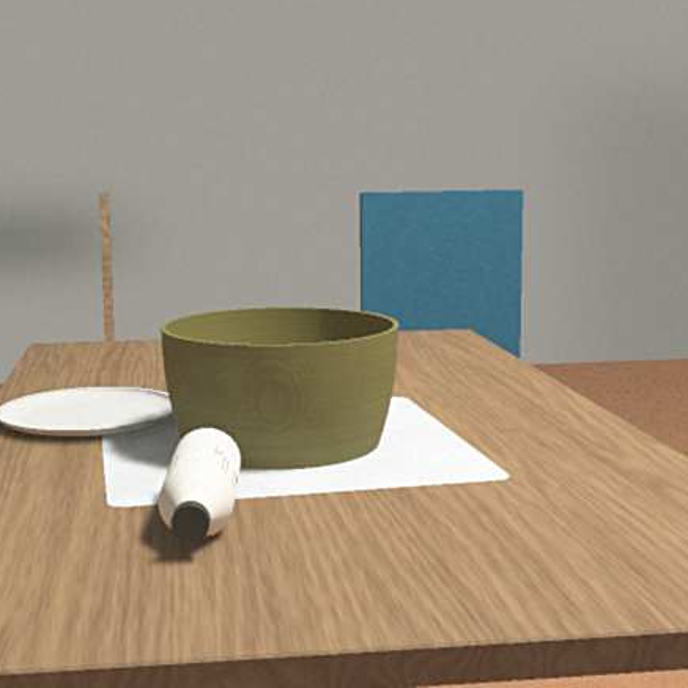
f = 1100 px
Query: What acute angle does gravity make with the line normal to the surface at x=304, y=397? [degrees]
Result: Roughly 83°
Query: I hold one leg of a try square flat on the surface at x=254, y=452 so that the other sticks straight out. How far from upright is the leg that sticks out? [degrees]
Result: Roughly 74°
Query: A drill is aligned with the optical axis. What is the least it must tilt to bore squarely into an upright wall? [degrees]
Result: Roughly 10°
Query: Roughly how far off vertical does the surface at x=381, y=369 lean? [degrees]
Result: Roughly 5°
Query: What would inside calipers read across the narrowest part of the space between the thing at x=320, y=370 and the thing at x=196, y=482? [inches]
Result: Roughly 2.5 inches
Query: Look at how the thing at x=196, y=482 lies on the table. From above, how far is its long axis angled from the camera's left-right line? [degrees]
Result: Roughly 87°
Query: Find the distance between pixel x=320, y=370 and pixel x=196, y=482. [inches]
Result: Roughly 9.0 inches
